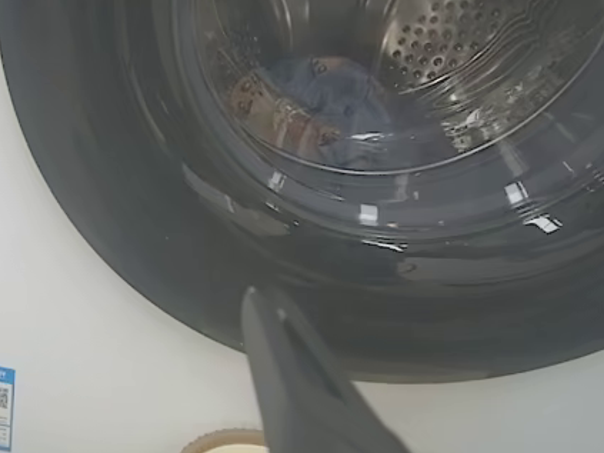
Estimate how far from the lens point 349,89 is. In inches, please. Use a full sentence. The distance from the camera to point 349,89 is 17.9 in.
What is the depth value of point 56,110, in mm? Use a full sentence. Point 56,110 is at a depth of 386 mm.
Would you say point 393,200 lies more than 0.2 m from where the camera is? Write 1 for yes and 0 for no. 1
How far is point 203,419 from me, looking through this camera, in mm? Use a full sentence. The distance between the lens and point 203,419 is 572 mm.
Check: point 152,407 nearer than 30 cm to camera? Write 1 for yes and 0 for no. 0
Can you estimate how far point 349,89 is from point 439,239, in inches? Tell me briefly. Straight-line distance, point 439,239 to point 349,89: 4.9 in.
